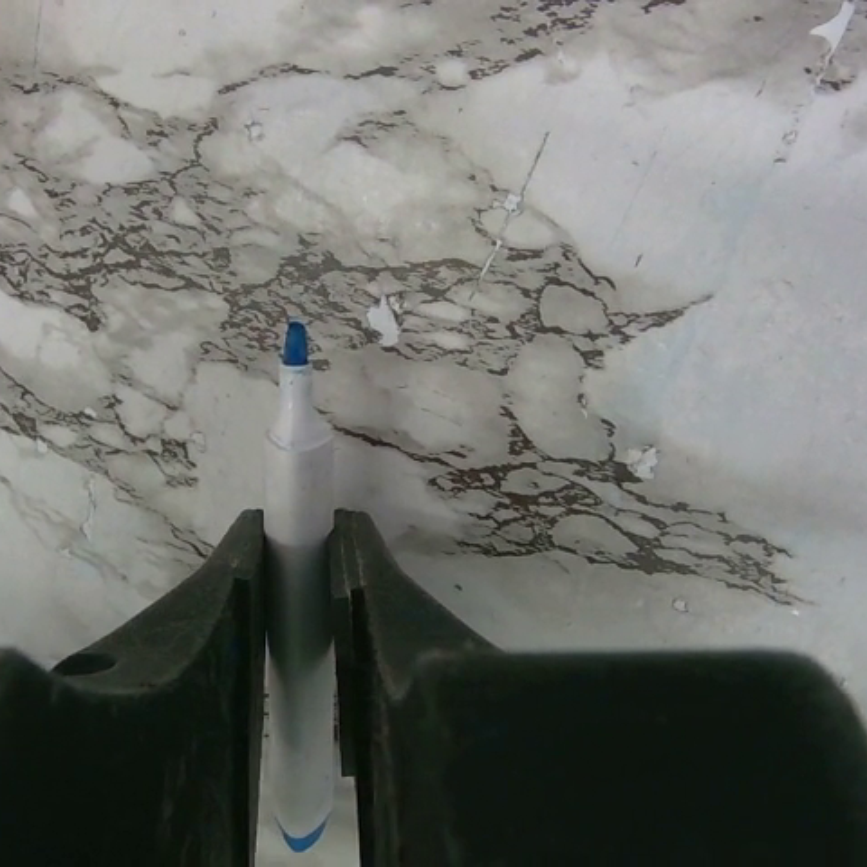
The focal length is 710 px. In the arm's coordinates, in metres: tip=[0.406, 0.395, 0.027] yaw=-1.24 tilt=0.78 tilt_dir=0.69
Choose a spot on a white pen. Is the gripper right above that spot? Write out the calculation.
White pen: at (300, 441)
Spot straight below the gripper: (315, 515)
Error right in the picture: about 0.008 m (measured parallel to the ground, though from here the point appears left of the landing spot)
Error up in the picture: about 0.021 m
Picture right, in the arm's axes = (cos(yaw), sin(yaw)) = (cos(-1.24), sin(-1.24)) = (0.325, -0.946)
Picture up, in the arm's axes = (-sin(yaw), cos(yaw)) = (0.946, 0.325)
Move = error right * picture right + error up * picture up = 0.008 * (0.325, -0.946) + 0.021 * (0.946, 0.325) = (0.022, -0.001) m
Goal = tip + move = (0.406, 0.395) + (0.022, -0.001) = (0.428, 0.394) m
Length of the move = sqrt(0.022^2 + (-0.001)^2) = 0.022 m
Lined up (within 0.02 m)? 0.022 >= 0.02, so no
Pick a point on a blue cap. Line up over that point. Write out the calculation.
Blue cap: at (295, 356)
Spot straight below the gripper: (315, 515)
Error right in the picture: about 0.005 m (measured parallel to the ground, though from here the point appears left of the landing spot)
Error up in the picture: about 0.035 m
Picture right, in the arm's axes = (cos(yaw), sin(yaw)) = (cos(-1.24), sin(-1.24)) = (0.325, -0.946)
Picture up, in the arm's axes = (-sin(yaw), cos(yaw)) = (0.946, 0.325)
Move = error right * picture right + error up * picture up = 0.005 * (0.325, -0.946) + 0.035 * (0.946, 0.325) = (0.035, 0.007) m
Goal = tip + move = (0.406, 0.395) + (0.035, 0.007) = (0.441, 0.402) m
Length of the move = sqrt(0.035^2 + 0.007^2) = 0.036 m
Lined up to begin with (within 0.02 m)? 0.036 >= 0.02, so no
